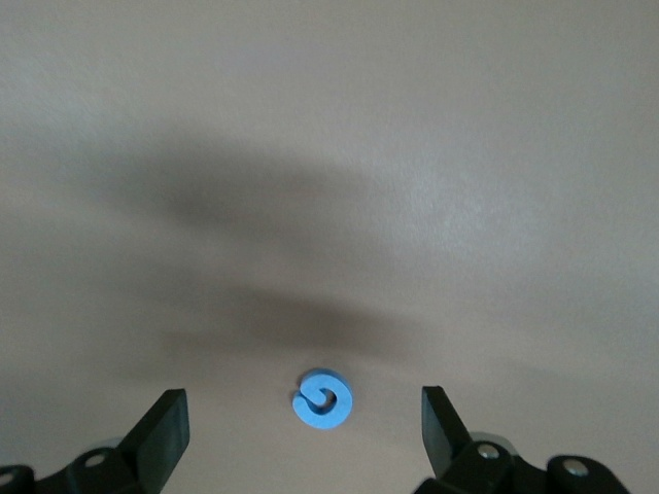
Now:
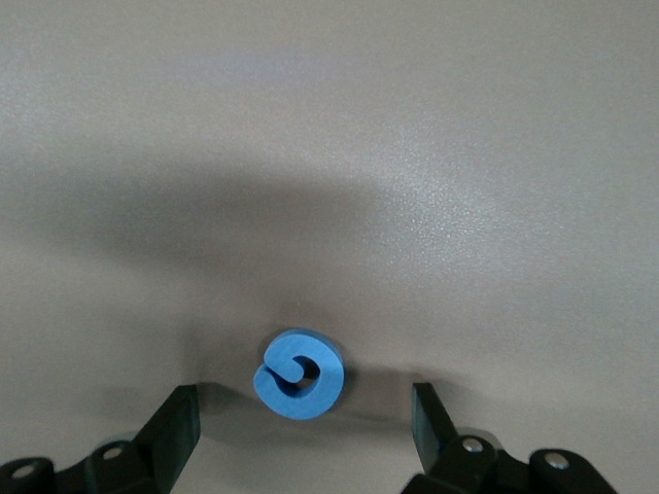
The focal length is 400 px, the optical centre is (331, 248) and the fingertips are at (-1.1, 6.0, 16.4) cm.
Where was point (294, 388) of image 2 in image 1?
[320, 408]
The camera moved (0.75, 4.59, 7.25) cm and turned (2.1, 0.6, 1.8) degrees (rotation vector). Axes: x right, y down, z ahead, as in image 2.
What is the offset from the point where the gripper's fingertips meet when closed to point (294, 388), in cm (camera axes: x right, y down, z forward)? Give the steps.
Match in image 1: (320, 408)
Lens distortion: small
Without the rotation = (320, 408) rotated by (-2.1, -0.6, -1.8) degrees = (321, 426)
Disparity in y = 426 - 388 = 38 px
Pixels from centre = 426 - 248 = 178 px
Depth = (focal length · move down - pixels from centre · move ahead) / disparity = (400 · 4.59 - 178 · 7.25) / 38 = (1836 - 1290.5) / 38 = 545.5 / 38 = 14.4 cm
Right of the camera = (x - centre x) · depth / focal length = (294 - 331) · 14.4 / 400 = -1.3 cm
Down from the camera = (y - centre y) · depth / focal length = (388 - 248) · 14.4 / 400 = 5.0 cm
Offset = (right, down, depth) - fingertips = (-1.3, 5.0, 14.4) - (-1.1, 6.0, 16.4) = (-0.2, -1.0, -2.0) cm
Between the fingers? maybe
